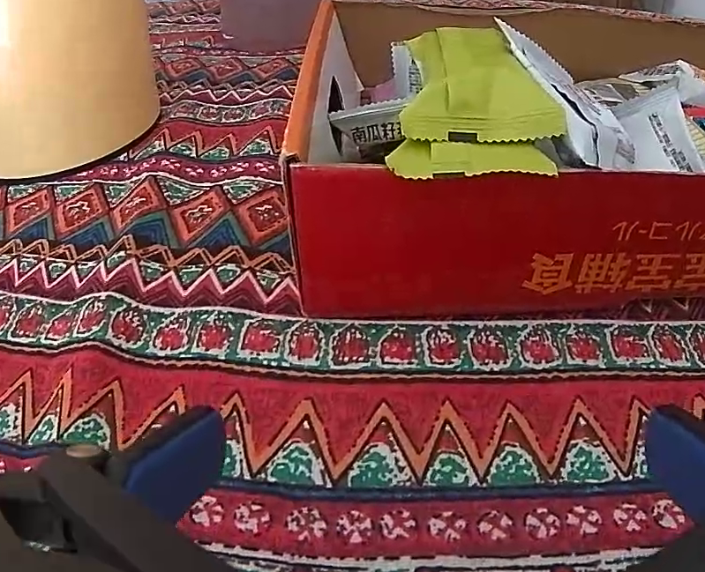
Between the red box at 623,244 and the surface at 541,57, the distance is eight centimetres.
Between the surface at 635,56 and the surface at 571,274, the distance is twenty-four centimetres.
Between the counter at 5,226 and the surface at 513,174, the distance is twenty-seven centimetres.
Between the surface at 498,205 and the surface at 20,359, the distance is twenty centimetres.
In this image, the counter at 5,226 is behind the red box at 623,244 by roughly nine centimetres.
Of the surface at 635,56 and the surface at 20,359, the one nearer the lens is the surface at 20,359.
